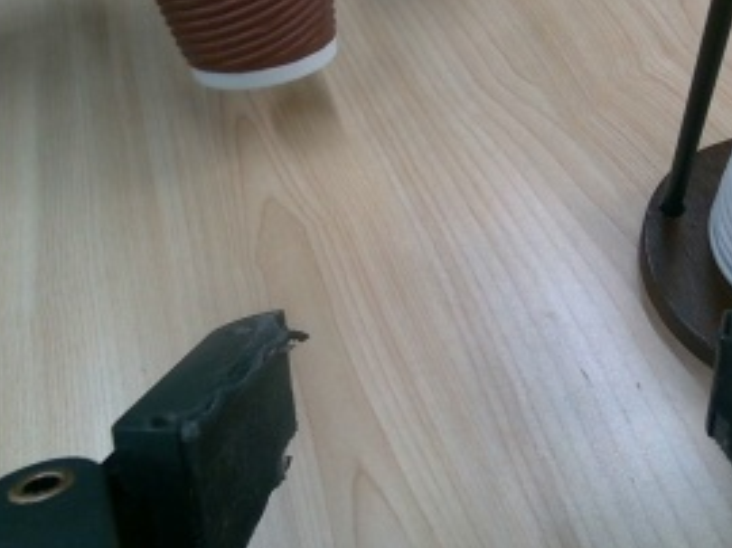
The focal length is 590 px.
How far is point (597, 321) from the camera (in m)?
0.20
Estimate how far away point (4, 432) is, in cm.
21.0
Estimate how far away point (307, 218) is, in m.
0.24
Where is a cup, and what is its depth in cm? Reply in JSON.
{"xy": [253, 36], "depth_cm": 21.5}
